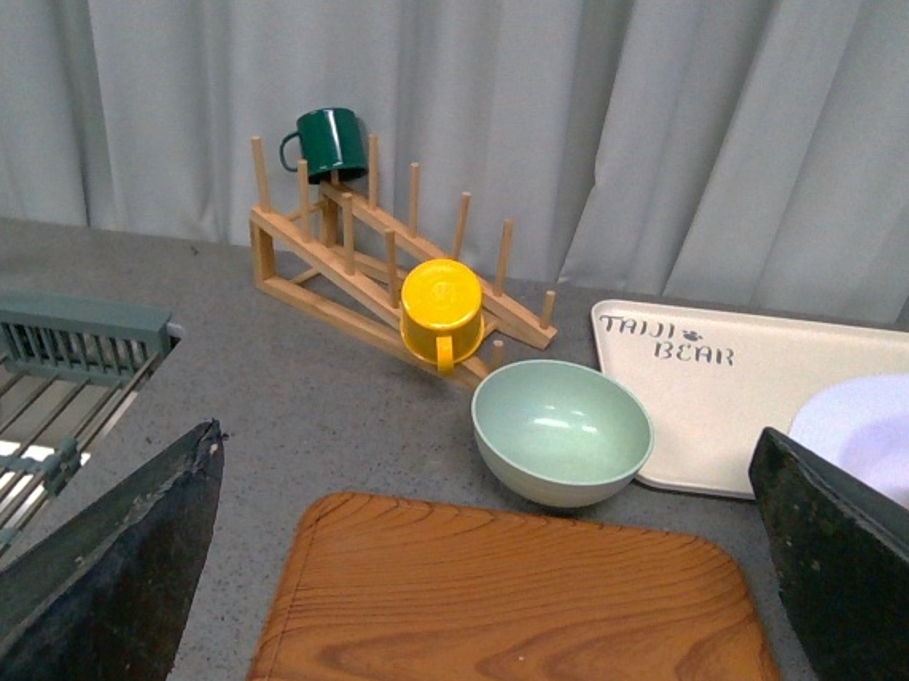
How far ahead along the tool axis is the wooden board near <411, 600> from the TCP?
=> Estimated 7.1 in.
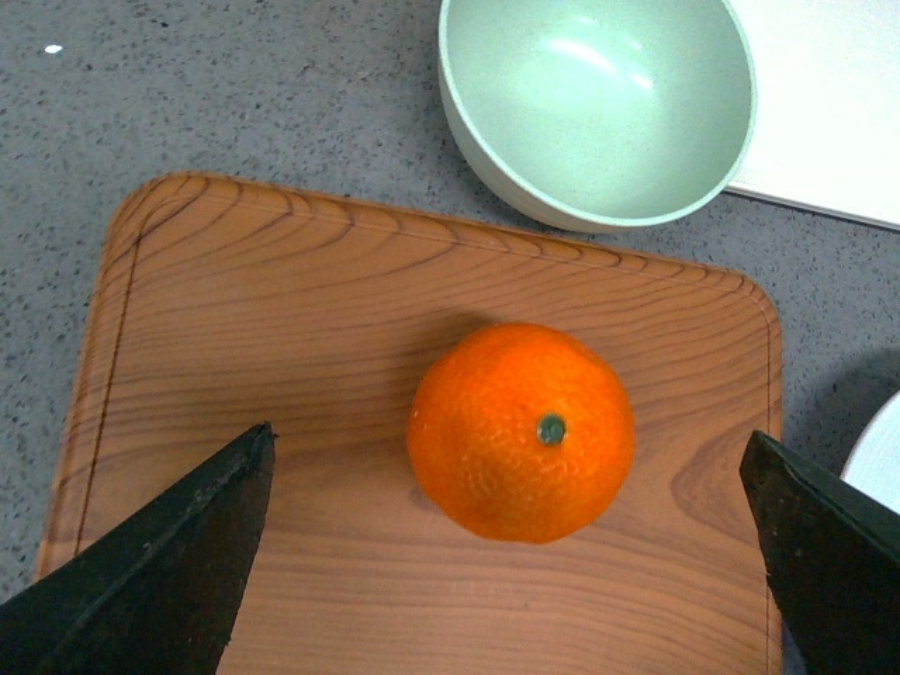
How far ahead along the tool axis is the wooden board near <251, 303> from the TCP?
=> Estimated 4.6 in.
